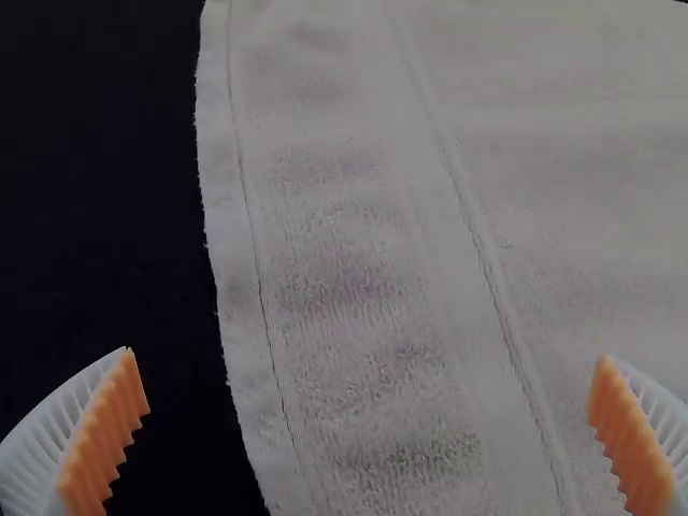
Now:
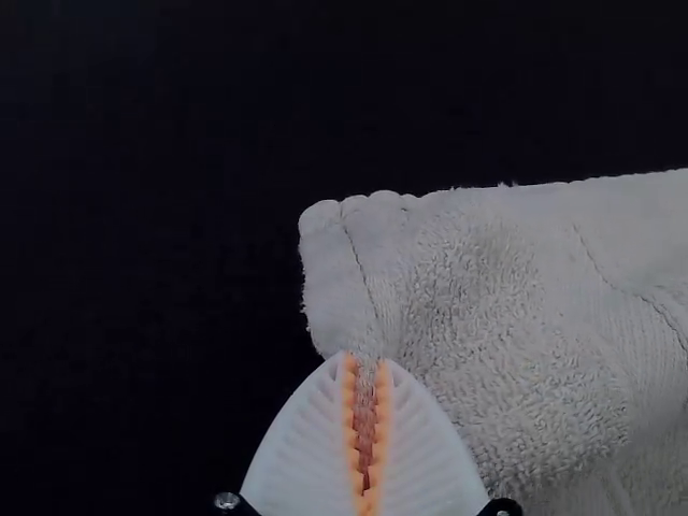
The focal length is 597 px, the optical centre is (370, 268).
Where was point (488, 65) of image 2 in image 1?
out of view
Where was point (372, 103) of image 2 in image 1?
out of view
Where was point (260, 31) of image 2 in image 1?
out of view
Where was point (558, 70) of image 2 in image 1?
out of view
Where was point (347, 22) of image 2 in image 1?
out of view
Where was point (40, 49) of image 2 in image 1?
out of view
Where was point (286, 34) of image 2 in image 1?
out of view
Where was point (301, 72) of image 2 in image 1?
out of view
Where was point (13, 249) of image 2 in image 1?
out of view
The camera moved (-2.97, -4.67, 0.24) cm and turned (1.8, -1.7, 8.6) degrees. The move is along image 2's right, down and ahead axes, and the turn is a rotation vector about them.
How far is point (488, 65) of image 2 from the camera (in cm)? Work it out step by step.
In image 1: out of view, so can't triangulate
Estimated depth ≈ 26.6 cm
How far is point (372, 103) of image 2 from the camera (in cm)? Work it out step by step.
In image 1: out of view, so can't triangulate
Estimated depth ≈ 24.8 cm
